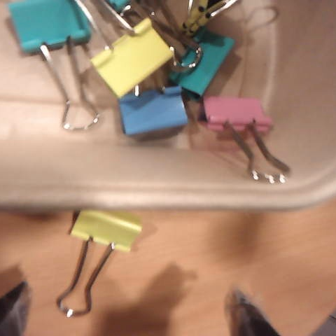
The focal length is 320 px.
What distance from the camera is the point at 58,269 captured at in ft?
0.43

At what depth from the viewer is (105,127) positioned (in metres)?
0.12

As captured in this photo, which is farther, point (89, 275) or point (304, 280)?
point (304, 280)

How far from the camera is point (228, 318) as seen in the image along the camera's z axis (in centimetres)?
15.2

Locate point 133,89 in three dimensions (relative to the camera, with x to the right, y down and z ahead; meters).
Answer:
(-0.013, -0.030, 0.121)

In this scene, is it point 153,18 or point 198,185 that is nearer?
point 198,185

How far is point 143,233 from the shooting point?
0.458ft

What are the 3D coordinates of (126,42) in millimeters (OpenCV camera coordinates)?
(-15, -44, 113)

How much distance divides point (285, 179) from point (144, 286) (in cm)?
7.9

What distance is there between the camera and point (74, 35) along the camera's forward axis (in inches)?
4.47

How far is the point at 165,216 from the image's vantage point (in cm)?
14.1

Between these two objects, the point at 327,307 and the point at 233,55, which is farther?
the point at 327,307

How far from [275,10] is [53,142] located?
0.10 meters

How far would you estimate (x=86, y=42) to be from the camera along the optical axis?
120 millimetres

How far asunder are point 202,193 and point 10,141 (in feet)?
0.24

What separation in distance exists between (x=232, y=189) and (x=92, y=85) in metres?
0.07

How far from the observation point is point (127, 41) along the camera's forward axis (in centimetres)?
11.3
